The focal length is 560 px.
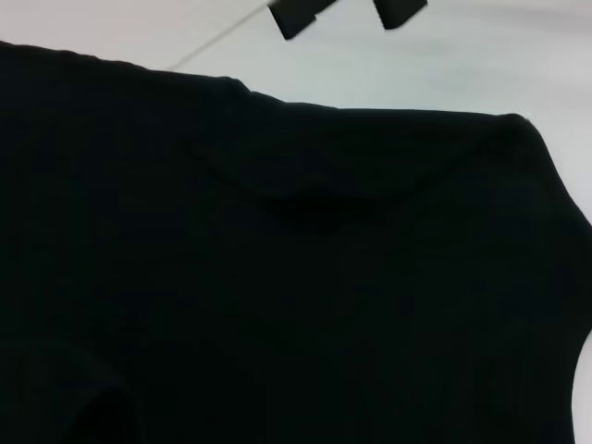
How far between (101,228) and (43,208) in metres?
0.05

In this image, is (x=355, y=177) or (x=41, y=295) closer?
(x=41, y=295)

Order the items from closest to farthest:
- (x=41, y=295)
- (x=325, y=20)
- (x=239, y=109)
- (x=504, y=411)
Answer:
(x=504, y=411) < (x=41, y=295) < (x=239, y=109) < (x=325, y=20)

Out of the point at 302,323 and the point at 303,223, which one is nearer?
the point at 302,323

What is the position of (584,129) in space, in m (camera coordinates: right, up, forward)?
(0.233, 0.077, 0.452)

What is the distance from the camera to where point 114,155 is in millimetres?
435

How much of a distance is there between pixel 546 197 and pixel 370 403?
0.20 metres

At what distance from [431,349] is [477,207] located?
12.4 cm

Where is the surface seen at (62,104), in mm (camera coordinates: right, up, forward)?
(-201, 108, 503)

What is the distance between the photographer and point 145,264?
0.34 metres

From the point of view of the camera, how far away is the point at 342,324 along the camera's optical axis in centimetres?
29.4

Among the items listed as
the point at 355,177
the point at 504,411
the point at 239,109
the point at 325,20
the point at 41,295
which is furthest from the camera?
the point at 325,20

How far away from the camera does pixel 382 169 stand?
15.69 inches

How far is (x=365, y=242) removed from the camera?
0.34 m

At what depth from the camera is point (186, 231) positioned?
0.36 metres

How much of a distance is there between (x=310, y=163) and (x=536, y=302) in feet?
0.59

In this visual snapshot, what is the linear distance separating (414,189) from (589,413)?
174 mm

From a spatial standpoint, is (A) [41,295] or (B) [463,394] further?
(A) [41,295]

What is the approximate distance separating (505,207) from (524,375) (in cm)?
13.1

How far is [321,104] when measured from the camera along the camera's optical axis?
50.3cm

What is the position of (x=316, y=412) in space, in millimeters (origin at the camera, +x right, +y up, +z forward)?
(12, -84, 255)

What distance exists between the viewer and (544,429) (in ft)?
0.80

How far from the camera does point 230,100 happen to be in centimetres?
49.8
